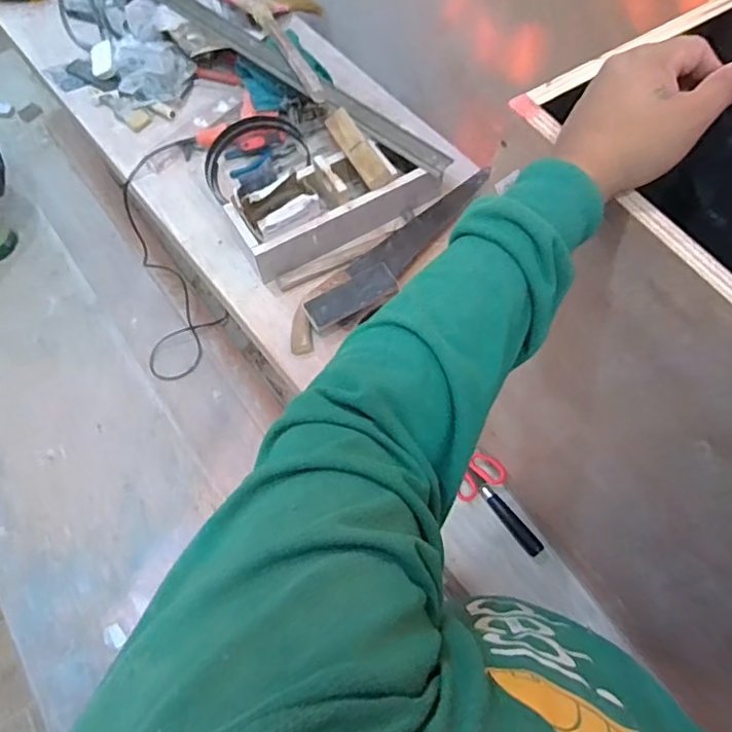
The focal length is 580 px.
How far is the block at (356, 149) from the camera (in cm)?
112.9
